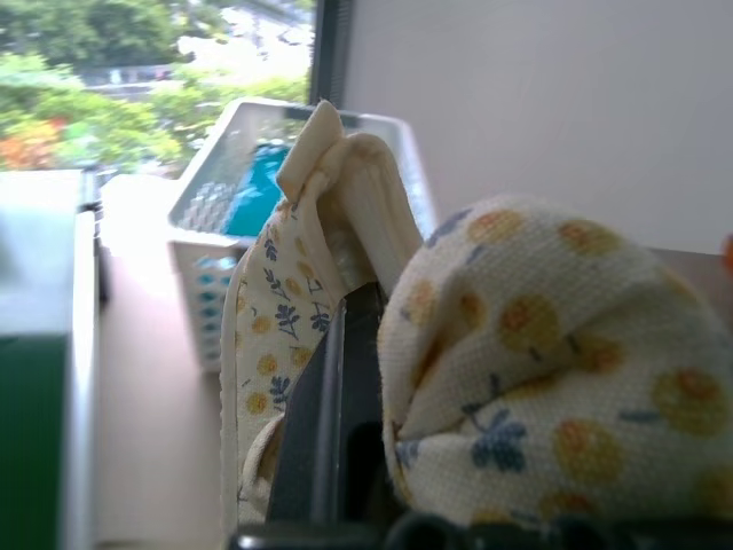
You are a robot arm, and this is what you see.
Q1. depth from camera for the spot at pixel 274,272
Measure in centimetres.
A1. about 11.8 centimetres

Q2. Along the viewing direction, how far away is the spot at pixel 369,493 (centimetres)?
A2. about 6.1 centimetres

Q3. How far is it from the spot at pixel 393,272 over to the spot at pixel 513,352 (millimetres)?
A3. about 45 millimetres

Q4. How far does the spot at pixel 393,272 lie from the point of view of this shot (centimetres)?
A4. about 9.8 centimetres

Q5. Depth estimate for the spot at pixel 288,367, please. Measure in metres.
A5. about 0.119 metres

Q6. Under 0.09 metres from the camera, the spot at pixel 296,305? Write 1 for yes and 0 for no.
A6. 0

